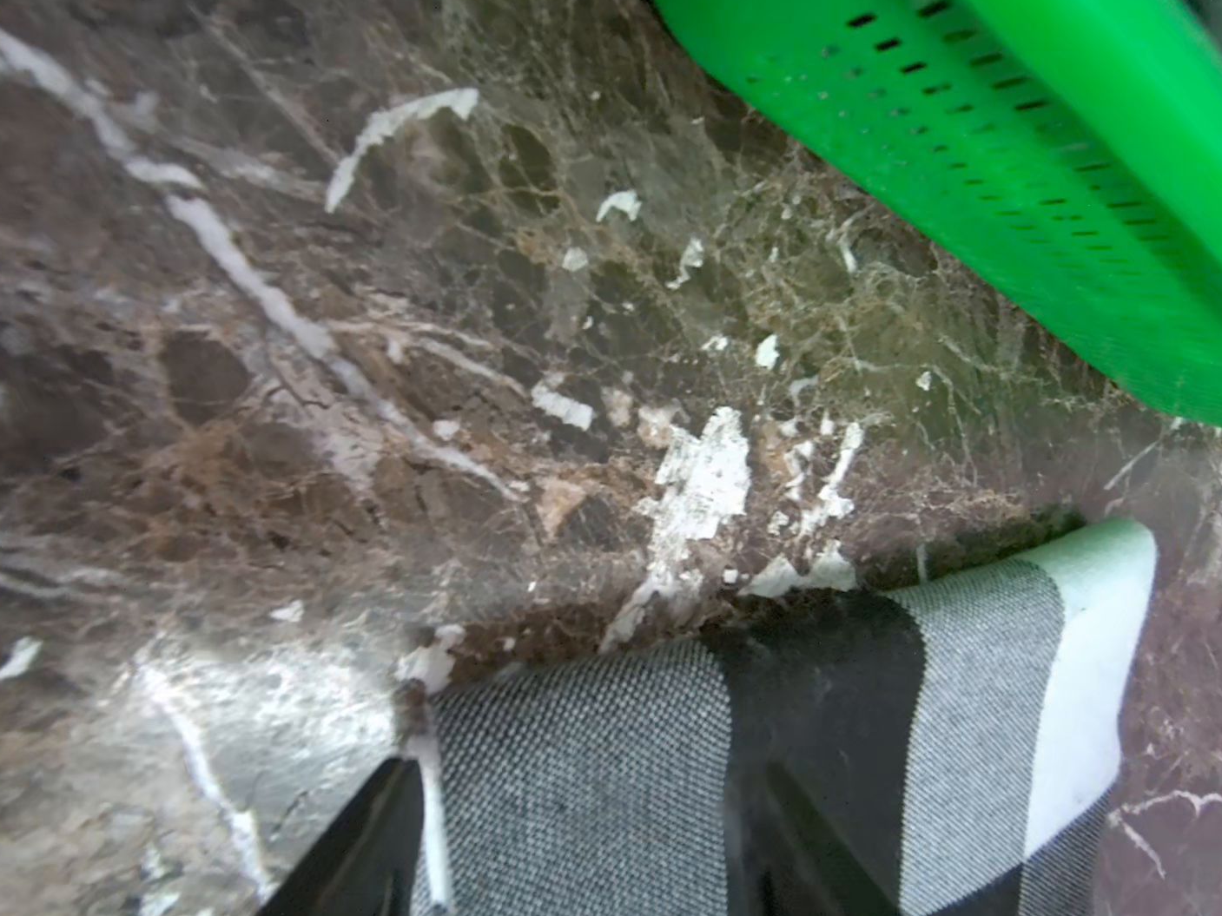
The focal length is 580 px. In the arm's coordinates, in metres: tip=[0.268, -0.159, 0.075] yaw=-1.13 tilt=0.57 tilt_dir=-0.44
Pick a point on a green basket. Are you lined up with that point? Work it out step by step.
Green basket: at (967, 94)
Where the gripper would land: (477, 639)
Error right in the picture ≈ 0.076 m
Error up in the picture ≈ 0.111 m
Picture right, in the arm's axes = (cos(yaw), sin(yaw)) = (cos(-1.13), sin(-1.13)) = (0.427, -0.904)
Picture up, in the arm's axes = (-sin(yaw), cos(yaw)) = (0.904, 0.427)
Move = error right · picture right + error up · picture up = 0.076 · (0.427, -0.904) + 0.111 · (0.904, 0.427) = (0.133, -0.021) m
New position = tip + move = (0.268, -0.159) + (0.133, -0.021) = (0.401, -0.180) m
Distance to move = √(0.133² + (-0.021)²) = 0.135 m
Lined up (within 0.02 m)? 0.135 ≥ 0.02, so no
